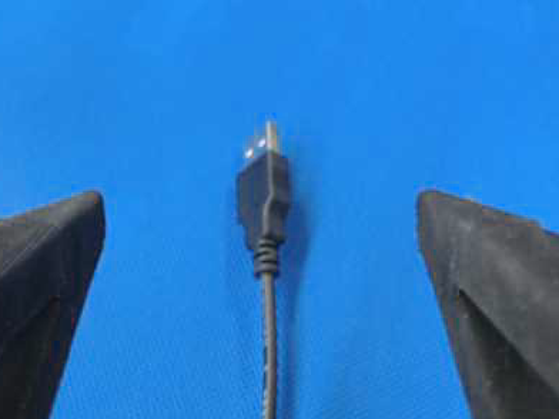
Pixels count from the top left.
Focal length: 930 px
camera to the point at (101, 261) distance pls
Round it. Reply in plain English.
In camera coordinates, the point at (101, 261) has a depth of 25 cm.
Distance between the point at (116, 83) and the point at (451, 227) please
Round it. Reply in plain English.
The estimated distance from the point at (451, 227) to the point at (116, 83) is 17 cm.
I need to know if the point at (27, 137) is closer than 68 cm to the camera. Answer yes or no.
Yes.
